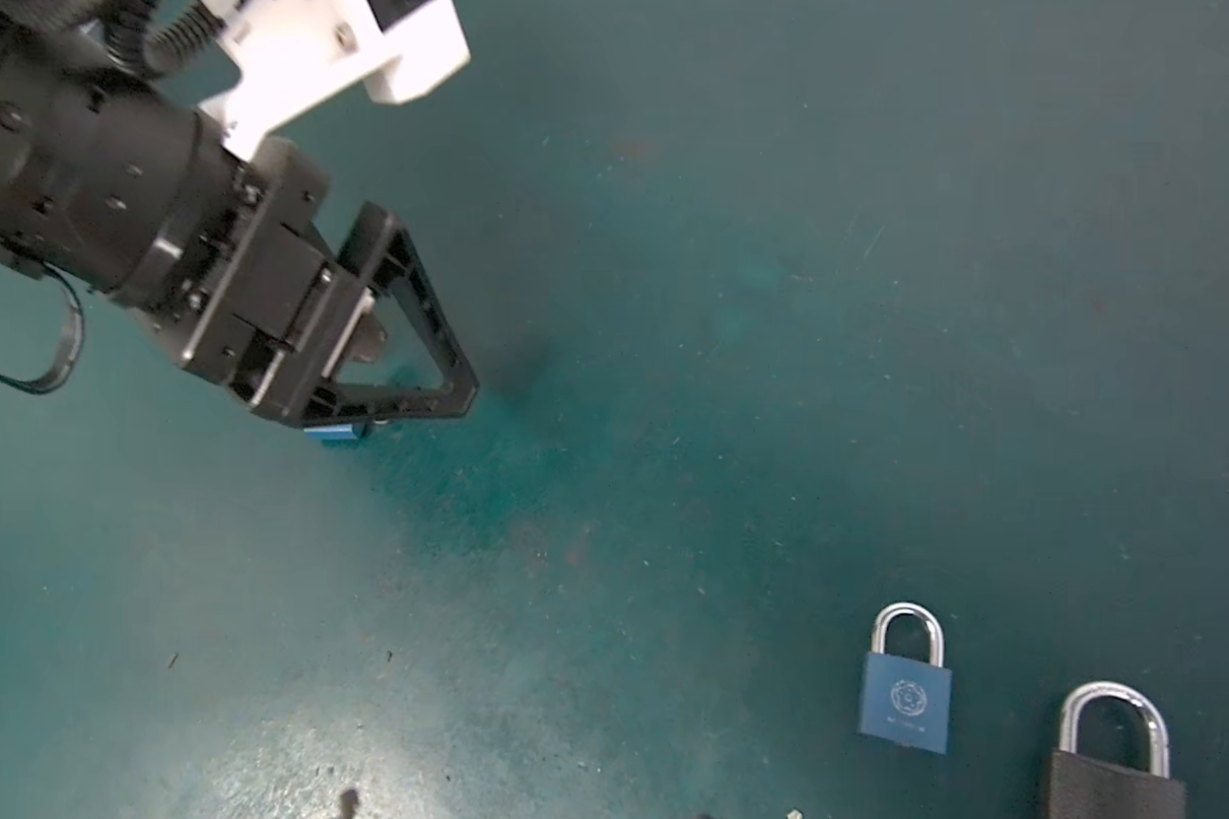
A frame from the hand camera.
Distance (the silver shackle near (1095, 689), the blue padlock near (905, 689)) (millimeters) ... 52
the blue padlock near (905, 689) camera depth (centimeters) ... 22
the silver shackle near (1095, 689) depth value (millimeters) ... 205
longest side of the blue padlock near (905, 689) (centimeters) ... 4
